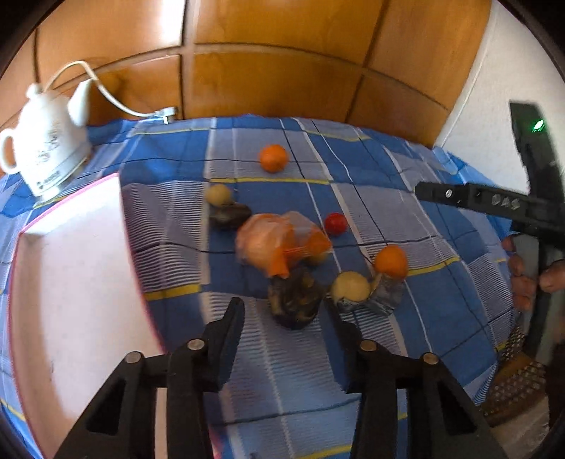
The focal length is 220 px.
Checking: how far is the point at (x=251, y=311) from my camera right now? 0.165 m.
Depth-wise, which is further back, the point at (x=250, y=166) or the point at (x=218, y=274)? The point at (x=250, y=166).
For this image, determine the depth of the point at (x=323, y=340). 0.168 m.
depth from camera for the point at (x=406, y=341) 0.175 m.
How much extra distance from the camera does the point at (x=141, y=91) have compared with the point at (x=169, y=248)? 0.110 m.
